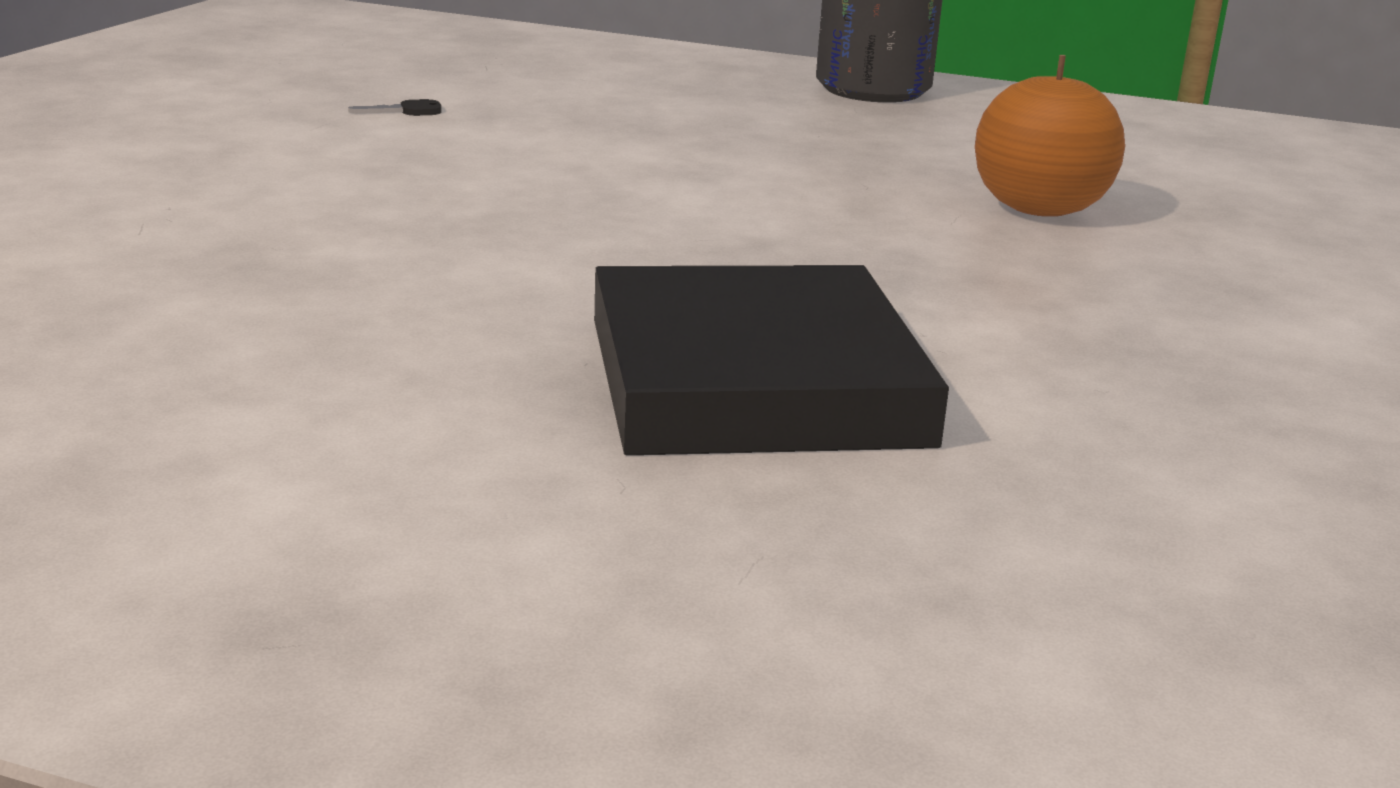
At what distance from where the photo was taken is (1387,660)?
365mm

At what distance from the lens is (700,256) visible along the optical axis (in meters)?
0.597

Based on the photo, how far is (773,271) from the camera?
52.5 cm

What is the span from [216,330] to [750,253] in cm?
20.6

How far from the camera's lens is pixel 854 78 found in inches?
32.50

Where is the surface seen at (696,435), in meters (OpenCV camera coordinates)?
(-0.001, 0.012, 0.441)

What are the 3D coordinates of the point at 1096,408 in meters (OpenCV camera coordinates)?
(0.126, 0.005, 0.487)

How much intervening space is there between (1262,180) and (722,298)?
35.8 centimetres

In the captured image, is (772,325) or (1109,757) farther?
(772,325)

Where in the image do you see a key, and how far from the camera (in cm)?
(404,107), 76.2 cm

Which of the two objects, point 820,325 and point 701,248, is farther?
point 701,248

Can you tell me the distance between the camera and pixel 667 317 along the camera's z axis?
48.2 centimetres

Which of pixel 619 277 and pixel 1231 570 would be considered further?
pixel 619 277

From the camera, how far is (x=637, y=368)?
1.461 ft

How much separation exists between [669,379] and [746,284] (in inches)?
3.27

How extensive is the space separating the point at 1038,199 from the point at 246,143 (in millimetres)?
357

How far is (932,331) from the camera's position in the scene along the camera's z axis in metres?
0.539

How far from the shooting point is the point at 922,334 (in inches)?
21.09
